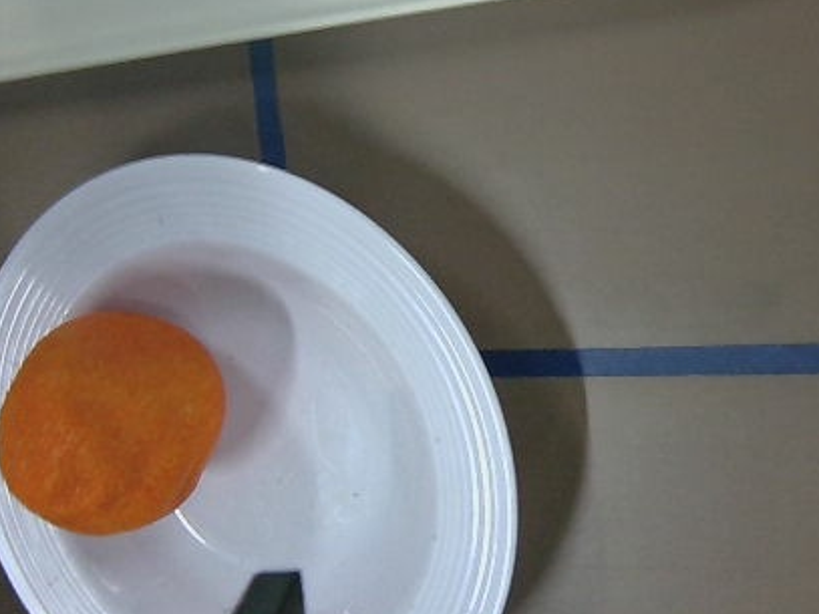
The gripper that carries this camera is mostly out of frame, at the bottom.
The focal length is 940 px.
Q1. Where's the round white plate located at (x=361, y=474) relative to the claw, left or right?
A1. left

Q2. Lateral offset, tool tip to the orange? Measure in inches. Round it. Write numbers in words.
A2. left six inches

Q3. Tool tip moves 3 inches along its heading. Still short of the orange afterwards?
A3. yes

